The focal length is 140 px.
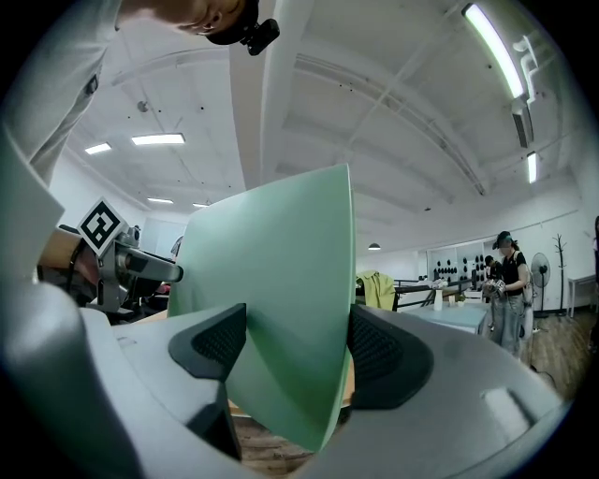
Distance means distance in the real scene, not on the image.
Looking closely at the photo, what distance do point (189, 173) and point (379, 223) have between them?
7693 millimetres

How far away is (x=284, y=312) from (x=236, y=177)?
15.618 ft

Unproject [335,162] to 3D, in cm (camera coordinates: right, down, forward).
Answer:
(86.9, -173.8, 301.4)

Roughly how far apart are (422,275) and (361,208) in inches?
176.03

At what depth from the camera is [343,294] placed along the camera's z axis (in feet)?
0.266

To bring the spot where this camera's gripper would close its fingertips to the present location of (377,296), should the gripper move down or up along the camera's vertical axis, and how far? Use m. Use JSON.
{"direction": "down", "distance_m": 0.465}

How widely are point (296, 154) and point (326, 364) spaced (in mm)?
3465

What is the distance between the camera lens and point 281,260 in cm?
10.3

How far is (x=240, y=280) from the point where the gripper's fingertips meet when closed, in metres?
0.045

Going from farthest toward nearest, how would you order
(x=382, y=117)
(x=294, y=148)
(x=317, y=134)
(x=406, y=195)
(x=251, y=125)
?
(x=406, y=195)
(x=294, y=148)
(x=317, y=134)
(x=382, y=117)
(x=251, y=125)

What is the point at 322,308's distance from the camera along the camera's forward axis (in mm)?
82

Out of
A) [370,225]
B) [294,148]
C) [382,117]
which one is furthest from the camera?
[370,225]

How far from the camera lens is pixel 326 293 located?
0.084 metres

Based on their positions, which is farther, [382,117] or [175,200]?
[175,200]

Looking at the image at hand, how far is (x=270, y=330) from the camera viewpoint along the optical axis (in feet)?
0.293

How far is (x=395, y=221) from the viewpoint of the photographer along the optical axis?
5.550 m

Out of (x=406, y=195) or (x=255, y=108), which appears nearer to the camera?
(x=255, y=108)

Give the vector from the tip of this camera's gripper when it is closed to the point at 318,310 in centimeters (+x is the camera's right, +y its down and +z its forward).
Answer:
(2.0, -0.7, -2.5)

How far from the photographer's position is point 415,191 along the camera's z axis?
11.266ft

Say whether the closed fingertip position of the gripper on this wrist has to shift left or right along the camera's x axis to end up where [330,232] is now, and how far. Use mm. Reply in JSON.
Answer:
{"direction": "right", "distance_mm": 30}

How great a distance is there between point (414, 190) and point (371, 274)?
3934 mm

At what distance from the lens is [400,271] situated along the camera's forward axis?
17.830 feet

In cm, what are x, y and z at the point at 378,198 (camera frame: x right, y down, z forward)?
(264.6, -125.5, 420.9)

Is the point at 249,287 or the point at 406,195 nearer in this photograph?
the point at 249,287

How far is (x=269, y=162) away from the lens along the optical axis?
3219 mm

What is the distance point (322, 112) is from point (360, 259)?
6585 mm

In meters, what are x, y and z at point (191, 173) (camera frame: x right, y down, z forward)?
(-3.462, -2.058, 3.723)
